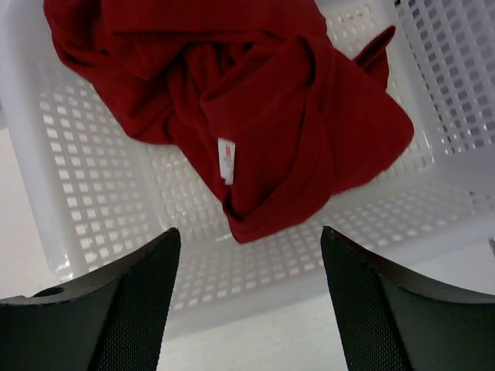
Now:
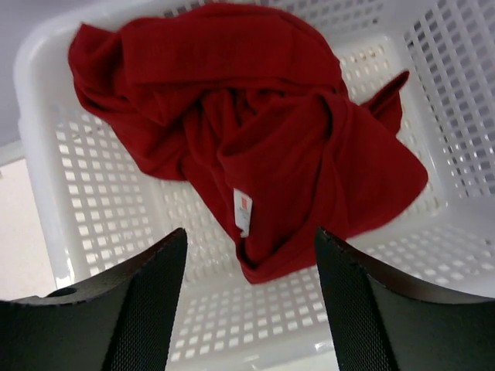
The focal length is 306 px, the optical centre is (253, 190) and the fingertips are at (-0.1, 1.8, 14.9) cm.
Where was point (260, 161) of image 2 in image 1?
[242, 104]
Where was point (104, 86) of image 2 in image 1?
[83, 39]
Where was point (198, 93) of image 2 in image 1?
[180, 46]
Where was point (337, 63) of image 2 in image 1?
[323, 20]
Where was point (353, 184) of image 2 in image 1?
[338, 135]
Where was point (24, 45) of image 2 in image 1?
out of view
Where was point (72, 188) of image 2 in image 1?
[58, 159]
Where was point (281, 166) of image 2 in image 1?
[264, 110]
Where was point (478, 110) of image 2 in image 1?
[463, 62]
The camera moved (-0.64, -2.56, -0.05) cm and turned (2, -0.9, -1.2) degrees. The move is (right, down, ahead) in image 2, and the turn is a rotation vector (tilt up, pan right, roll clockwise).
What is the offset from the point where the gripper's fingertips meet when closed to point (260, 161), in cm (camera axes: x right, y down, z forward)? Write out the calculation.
Same point in image 1: (242, 104)
Lens distortion: small
Corrected for the turn = (242, 104) rotated by (-2, 0.9, 1.2) degrees = (249, 115)
Disparity in y = 115 − 161 = -46 px
Pixels from centre = 115 − 190 = -75 px
Depth = (focal length × move down − pixels from centre × move ahead) / disparity = (306 × (-2.56) − (-75) × (-0.05)) / (-46) = (-783.36 − 3.75) / (-46) = -787.11 / (-46) = 17.1 cm
Right of the camera = (x − centre x) × depth / focal length = (260 − 253) × 17.1 / 306 = 0.4 cm
Down from the camera = (y − centre y) × depth / focal length = (161 − 190) × 17.1 / 306 = -1.6 cm
From the fingertips = (right, down, depth) − fingertips = (0.4, -1.6, 17.1) − (-0.1, 1.8, 14.9) = (0.5, -3.4, 2.2) cm
Between the fingers? no
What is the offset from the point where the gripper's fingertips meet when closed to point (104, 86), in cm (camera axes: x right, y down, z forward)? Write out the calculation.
Same point in image 1: (83, 39)
Lens distortion: small
Corrected for the turn = (83, 39) rotated by (-2, 0.9, 1.2) degrees = (95, 50)
Disparity in y = 50 − 86 = -36 px
Pixels from centre = 50 − 190 = -140 px
Depth = (focal length × move down − pixels from centre × move ahead) / disparity = (306 × (-2.56) − (-140) × (-0.05)) / (-36) = (-783.36 − 7) / (-36) = -790.36 / (-36) = 22.0 cm
Right of the camera ≈ -10.9 cm
Down from the camera ≈ -7.5 cm
From the fingertips = (right, down, depth) − fingertips = (-10.9, -7.5, 22.0) − (-0.1, 1.8, 14.9) = (-10.8, -9.3, 7.1) cm
Between the fingers? no
